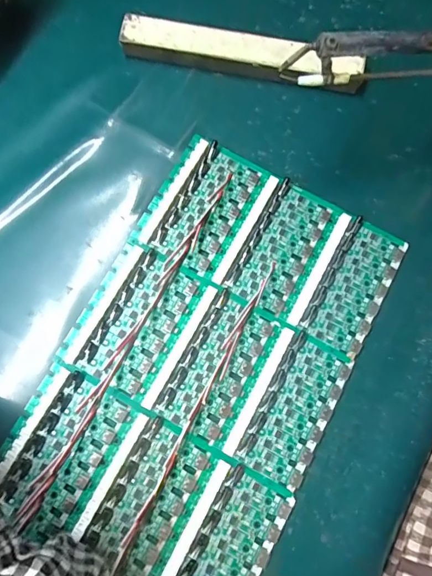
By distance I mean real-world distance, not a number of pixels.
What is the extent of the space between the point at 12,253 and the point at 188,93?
19.2cm

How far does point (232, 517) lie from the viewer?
0.279m

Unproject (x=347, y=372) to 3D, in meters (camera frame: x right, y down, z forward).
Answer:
(0.095, 0.061, 0.303)

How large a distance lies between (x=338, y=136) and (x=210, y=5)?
0.630ft

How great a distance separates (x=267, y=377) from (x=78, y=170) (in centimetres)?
21.7

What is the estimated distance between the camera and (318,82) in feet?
0.852

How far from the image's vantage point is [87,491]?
0.912 ft

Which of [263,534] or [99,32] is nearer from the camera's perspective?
[263,534]

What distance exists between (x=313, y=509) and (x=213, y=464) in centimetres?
7.4

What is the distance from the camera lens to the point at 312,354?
0.305m

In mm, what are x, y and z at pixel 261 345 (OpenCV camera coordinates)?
(33, 42, 305)

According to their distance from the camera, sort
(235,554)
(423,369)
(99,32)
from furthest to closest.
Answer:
(99,32), (423,369), (235,554)

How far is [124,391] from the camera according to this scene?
0.294 metres

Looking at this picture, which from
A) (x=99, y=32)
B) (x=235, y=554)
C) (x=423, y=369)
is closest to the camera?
(x=235, y=554)

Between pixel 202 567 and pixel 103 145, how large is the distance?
312 millimetres

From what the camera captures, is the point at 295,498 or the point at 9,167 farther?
the point at 9,167

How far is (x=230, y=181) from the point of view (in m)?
0.332

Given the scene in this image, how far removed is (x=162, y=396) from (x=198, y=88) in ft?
0.825

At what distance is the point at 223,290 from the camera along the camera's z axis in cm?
30.9

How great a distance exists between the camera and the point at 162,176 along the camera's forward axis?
0.333m

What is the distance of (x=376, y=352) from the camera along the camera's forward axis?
309mm

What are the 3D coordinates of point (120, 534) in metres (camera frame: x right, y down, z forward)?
(-0.062, 0.160, 0.273)

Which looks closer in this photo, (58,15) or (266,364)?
(266,364)
